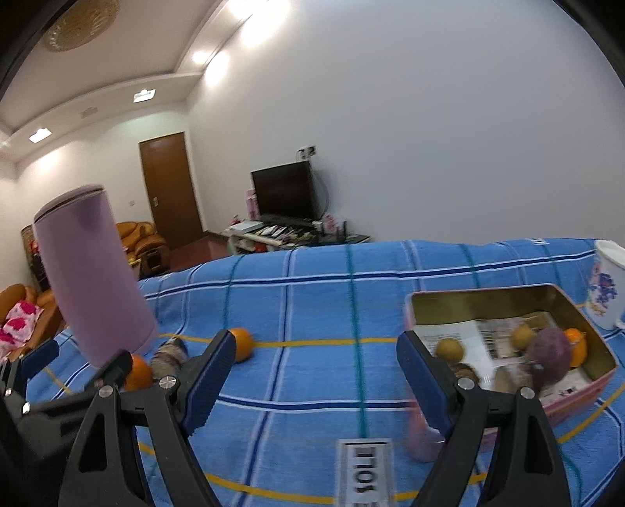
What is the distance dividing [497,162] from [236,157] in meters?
2.580

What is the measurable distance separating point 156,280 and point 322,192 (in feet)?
5.157

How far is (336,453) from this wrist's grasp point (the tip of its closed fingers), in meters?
0.095

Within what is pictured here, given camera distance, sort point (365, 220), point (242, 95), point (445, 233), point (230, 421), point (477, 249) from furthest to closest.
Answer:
point (242, 95) → point (365, 220) → point (445, 233) → point (477, 249) → point (230, 421)

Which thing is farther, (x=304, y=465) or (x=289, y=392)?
(x=289, y=392)

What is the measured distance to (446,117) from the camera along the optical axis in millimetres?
921

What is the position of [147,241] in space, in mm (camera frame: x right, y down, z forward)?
(-2357, -386, 2765)

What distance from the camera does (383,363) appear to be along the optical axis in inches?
8.16

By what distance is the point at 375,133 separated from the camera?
1.262 metres

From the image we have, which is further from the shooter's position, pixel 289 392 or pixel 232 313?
pixel 232 313

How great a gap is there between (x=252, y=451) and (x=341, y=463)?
0.066 meters

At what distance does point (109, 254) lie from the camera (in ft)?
0.703

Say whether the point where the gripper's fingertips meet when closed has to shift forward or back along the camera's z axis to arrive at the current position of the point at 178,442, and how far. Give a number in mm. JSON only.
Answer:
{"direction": "back", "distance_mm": 84}

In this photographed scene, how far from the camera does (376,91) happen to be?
1115mm

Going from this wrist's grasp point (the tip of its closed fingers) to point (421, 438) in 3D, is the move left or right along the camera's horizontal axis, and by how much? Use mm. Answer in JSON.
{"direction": "right", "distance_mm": 66}

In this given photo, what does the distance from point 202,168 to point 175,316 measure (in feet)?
12.839

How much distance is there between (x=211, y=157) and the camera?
119.56 inches

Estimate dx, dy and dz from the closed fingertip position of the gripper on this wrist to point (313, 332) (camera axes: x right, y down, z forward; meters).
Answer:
(-0.003, 0.033, 0.125)

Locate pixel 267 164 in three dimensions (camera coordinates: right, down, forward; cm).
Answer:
(-45.7, -100.5, 212.6)

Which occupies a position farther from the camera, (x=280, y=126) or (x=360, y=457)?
(x=280, y=126)

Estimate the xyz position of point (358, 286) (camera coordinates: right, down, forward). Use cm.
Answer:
(5.0, 2.0, 27.7)

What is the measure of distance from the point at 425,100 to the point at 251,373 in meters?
1.410

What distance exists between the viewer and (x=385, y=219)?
4.803ft

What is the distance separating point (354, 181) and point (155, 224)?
368.4 cm

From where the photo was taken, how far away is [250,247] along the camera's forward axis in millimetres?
2243

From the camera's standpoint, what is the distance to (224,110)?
2.355 m

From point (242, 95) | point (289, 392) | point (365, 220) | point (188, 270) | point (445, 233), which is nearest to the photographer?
point (289, 392)
